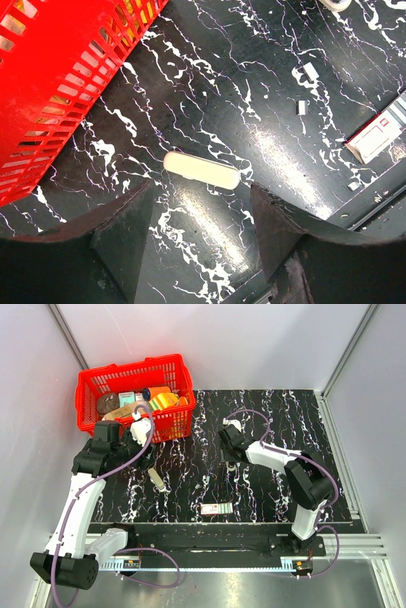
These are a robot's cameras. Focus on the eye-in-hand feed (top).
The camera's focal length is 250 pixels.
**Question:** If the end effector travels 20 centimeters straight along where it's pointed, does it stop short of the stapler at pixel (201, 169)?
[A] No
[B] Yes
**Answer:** [A] No

